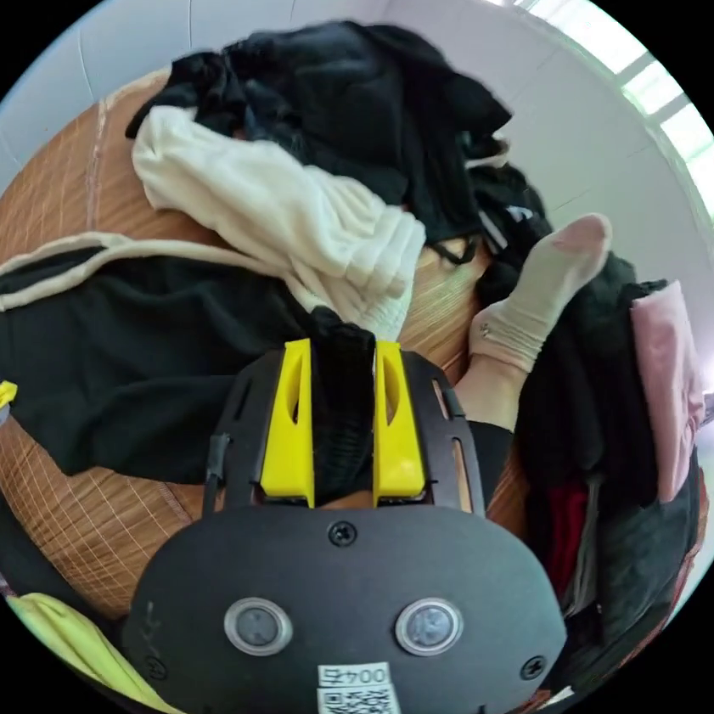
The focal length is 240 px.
Question: From where the camera sits, does pixel (357, 315) lie nearer than pixel (398, 517)? Answer yes or no.
Answer: No.

Question: Guess how far pixel (309, 285) is from the lens.
Answer: I'd estimate 184 millimeters.

Question: Pixel (325, 300) is how far from the camera?
Answer: That's 186 millimeters.

